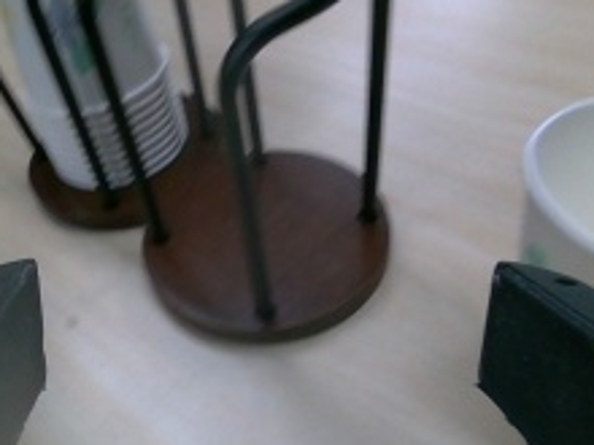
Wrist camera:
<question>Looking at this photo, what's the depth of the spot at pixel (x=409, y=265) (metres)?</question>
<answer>0.251</answer>
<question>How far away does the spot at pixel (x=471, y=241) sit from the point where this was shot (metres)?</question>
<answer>0.258</answer>
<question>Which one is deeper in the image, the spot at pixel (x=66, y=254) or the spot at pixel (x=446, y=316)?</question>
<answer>spot at pixel (x=66, y=254)</answer>
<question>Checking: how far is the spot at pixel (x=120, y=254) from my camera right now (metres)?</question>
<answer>0.267</answer>
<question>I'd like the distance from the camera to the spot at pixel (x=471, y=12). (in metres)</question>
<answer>0.396</answer>
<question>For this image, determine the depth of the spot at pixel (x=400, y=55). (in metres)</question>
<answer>0.367</answer>
